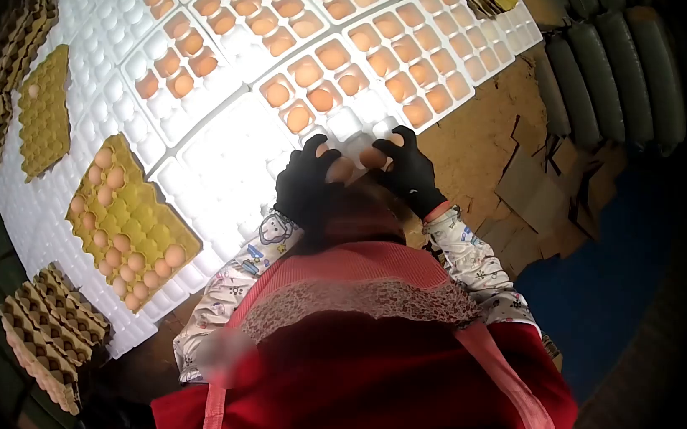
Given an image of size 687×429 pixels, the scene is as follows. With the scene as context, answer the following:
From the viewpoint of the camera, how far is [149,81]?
34.3 centimetres

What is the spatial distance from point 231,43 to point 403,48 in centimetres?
33.3

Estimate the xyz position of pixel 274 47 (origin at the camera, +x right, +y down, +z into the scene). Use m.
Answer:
(-0.125, -0.304, 0.384)

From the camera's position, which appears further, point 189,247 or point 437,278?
point 189,247

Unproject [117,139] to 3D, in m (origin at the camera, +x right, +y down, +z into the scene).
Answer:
(-0.439, -0.139, 0.336)

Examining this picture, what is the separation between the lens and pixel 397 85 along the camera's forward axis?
45.1 cm

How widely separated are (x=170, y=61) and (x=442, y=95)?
0.564 metres

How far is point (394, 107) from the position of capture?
42.3 centimetres

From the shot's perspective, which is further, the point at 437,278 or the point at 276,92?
the point at 276,92

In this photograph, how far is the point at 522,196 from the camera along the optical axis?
144.0 centimetres

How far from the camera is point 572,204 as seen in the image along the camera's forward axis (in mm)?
1403

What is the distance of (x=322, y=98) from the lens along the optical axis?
1.485 feet

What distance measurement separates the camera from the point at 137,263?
394mm

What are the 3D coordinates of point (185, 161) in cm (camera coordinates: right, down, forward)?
(-28.7, -9.3, 39.8)

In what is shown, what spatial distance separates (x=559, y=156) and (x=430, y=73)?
5.149 feet

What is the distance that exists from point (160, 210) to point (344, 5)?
0.533m

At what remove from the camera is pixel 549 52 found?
1.033 metres

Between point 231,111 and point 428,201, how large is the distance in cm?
35.8

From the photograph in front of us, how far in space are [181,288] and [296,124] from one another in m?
0.431

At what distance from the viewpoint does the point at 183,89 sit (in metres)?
0.369
